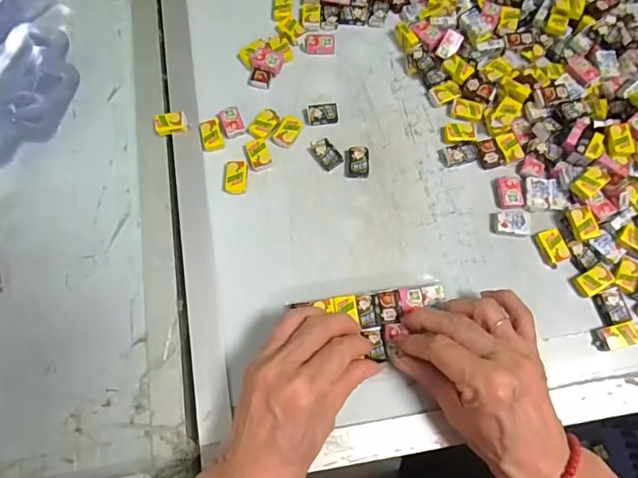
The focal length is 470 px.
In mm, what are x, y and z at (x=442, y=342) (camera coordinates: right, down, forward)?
(79, 66, 298)

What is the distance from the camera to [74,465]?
1.096ft

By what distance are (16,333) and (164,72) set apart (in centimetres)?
25.7

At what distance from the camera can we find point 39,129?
416 mm

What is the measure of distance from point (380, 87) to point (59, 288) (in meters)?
0.320

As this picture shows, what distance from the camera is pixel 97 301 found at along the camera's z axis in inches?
14.57

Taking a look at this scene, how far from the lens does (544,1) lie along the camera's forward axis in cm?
44.0

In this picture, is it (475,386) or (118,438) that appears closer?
(475,386)

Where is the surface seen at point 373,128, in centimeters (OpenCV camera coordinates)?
(4.8, -9.7, 41.2)

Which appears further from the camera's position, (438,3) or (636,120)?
(438,3)

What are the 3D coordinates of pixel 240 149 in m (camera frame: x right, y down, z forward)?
(-0.068, -0.077, 0.405)

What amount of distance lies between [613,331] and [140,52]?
46.9 cm

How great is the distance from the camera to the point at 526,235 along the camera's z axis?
0.372 metres

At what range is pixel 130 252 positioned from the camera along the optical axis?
38.1 cm

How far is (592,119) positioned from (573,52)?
0.250ft

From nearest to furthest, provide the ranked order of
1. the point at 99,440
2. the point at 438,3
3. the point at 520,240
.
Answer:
1. the point at 99,440
2. the point at 520,240
3. the point at 438,3

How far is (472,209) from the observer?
1.274ft

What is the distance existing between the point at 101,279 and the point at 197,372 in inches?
4.35

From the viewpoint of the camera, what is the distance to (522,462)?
0.895 feet

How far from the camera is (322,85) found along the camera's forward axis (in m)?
0.426

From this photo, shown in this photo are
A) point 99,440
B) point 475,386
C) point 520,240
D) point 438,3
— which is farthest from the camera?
point 438,3

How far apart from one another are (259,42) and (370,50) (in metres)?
0.104

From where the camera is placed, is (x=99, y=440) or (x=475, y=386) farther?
(x=99, y=440)
